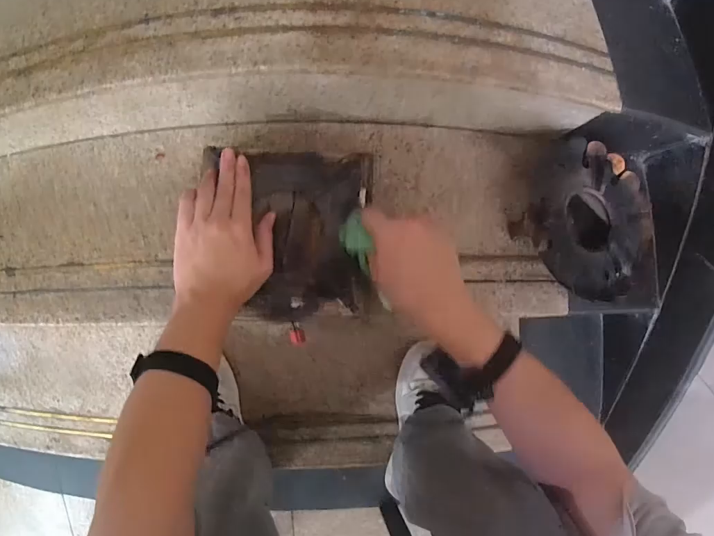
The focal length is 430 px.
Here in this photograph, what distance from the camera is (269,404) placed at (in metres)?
0.664

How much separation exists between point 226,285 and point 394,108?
307mm

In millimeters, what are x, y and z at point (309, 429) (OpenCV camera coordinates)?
(-79, 268, 675)

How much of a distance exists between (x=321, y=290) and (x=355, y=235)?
0.070m

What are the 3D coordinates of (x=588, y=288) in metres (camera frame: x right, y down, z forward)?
(0.309, 0.023, 0.511)

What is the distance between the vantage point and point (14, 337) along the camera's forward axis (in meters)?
0.623

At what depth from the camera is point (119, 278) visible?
50.2 centimetres

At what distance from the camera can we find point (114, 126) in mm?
494

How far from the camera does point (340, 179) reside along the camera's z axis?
0.473 m

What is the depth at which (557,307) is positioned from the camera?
57.1 cm

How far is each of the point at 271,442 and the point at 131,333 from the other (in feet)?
1.003

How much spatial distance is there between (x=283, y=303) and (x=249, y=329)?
0.241 metres

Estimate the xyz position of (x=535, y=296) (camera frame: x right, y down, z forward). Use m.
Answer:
(0.253, 0.038, 0.568)

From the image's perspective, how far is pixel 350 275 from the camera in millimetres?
457

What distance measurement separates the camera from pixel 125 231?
1.672 feet

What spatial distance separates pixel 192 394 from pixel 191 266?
0.461ft

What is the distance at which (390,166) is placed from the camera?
0.555 m
